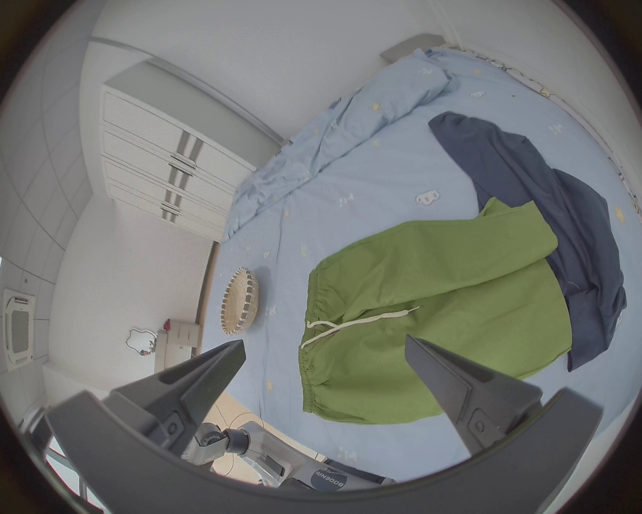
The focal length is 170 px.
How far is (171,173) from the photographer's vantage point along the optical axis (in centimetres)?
115.7

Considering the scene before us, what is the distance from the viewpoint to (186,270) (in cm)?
257.9

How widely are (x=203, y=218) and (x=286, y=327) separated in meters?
1.959

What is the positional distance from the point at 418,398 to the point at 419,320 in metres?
0.133

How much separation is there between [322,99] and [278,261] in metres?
1.426

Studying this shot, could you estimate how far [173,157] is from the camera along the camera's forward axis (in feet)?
3.351

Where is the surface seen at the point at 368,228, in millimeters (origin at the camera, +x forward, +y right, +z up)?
(406, 116, 71)

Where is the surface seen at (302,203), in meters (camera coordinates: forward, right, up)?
(0.643, -0.067, 0.205)

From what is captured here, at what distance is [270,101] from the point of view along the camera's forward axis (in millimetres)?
1132

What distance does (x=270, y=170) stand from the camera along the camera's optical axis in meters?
0.907

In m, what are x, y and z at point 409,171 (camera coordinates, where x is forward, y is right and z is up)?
(0.373, 0.219, 0.211)

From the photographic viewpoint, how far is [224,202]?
159.7 cm

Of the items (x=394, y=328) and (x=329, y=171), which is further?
(x=329, y=171)

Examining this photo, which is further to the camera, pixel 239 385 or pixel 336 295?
pixel 239 385

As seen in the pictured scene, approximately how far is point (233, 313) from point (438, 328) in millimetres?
760

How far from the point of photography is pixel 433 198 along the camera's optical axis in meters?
0.315

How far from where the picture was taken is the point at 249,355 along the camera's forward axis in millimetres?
566

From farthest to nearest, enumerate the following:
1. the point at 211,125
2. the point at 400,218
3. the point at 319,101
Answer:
the point at 319,101 → the point at 211,125 → the point at 400,218

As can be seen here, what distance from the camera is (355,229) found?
0.432 metres

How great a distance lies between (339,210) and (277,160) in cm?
69.7

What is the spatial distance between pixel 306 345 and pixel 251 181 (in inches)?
44.06

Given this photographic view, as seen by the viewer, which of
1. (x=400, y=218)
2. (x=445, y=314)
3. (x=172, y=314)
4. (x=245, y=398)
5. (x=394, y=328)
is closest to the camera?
(x=445, y=314)

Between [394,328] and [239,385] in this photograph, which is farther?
[239,385]
